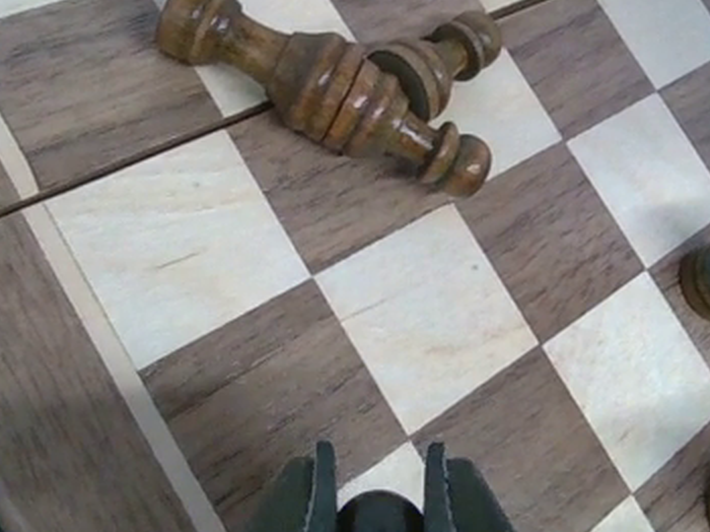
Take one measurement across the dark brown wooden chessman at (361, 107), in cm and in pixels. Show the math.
True span ~ 5.7 cm
Edges: (169, 0), (485, 176)
Span in pixels = sqrt((485 - 169)**2 + (176 - 0)**2) = 362 px
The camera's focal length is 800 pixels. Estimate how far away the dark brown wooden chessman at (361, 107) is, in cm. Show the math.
Distance = focal length * true span / span in pixels = 800 * 5.7 / 362 = 12.6 cm
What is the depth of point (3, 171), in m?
0.115
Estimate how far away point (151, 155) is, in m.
0.127
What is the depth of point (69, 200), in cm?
11.7
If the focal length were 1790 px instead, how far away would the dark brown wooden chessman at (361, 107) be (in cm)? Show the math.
Distance = focal length * true span / span in pixels = 1790 * 5.7 / 362 = 28.2 cm
